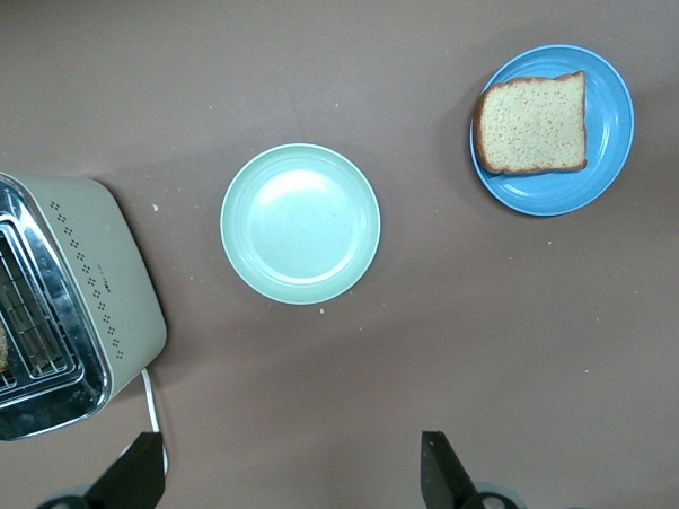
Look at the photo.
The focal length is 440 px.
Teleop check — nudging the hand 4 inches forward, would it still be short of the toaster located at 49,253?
yep
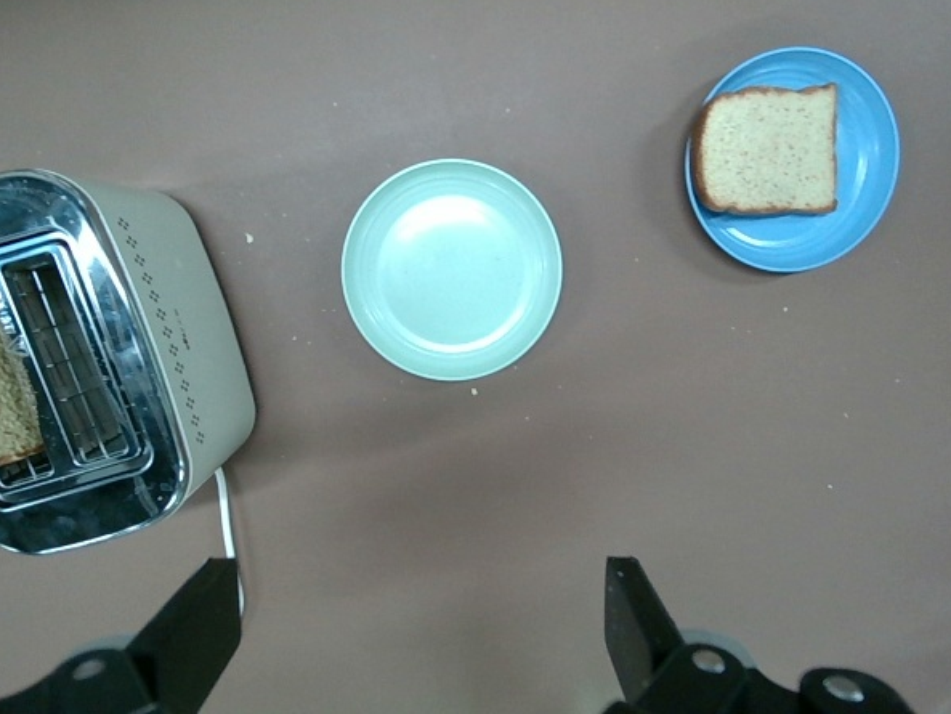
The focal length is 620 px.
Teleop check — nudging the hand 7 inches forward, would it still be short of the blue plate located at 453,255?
yep
